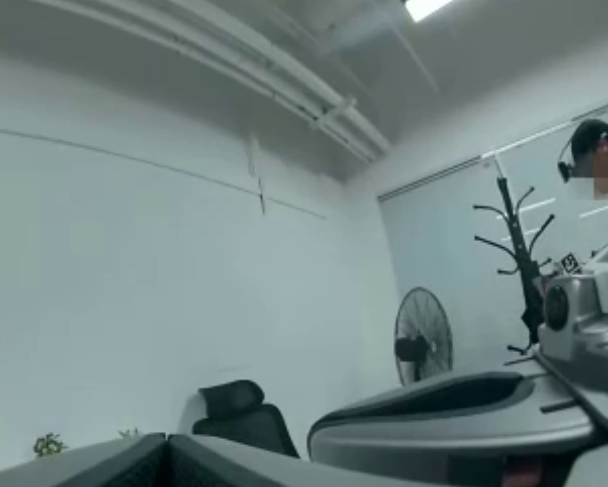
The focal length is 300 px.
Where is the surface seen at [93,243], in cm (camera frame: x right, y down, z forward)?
(-86.1, -2.3, 107.5)

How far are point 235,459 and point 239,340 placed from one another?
160.3cm

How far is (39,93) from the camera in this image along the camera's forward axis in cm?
106.1

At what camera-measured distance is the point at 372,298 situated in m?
2.99

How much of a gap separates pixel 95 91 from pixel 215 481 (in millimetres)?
1897

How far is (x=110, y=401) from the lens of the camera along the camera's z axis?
91.5 cm

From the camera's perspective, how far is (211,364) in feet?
4.53

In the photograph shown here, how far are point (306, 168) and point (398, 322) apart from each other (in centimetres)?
150.7

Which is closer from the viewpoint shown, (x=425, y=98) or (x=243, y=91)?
(x=243, y=91)

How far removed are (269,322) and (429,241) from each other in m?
1.72

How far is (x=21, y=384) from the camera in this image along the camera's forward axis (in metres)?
0.66

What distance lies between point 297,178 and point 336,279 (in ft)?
2.92

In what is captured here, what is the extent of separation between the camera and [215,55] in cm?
163.7

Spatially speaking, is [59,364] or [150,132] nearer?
[59,364]

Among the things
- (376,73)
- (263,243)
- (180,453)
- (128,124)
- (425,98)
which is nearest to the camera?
(180,453)

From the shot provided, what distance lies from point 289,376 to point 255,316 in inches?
18.14

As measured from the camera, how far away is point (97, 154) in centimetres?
123.2

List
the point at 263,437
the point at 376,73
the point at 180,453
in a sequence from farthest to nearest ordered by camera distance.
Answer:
1. the point at 376,73
2. the point at 263,437
3. the point at 180,453

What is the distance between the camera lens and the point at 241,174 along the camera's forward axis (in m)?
2.07

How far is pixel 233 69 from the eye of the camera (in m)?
1.78

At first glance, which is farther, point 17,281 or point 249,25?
point 249,25

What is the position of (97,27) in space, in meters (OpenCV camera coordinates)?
(-1.170, -1.519, 1.523)

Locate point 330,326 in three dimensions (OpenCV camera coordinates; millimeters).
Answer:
(216, 614, 2372)
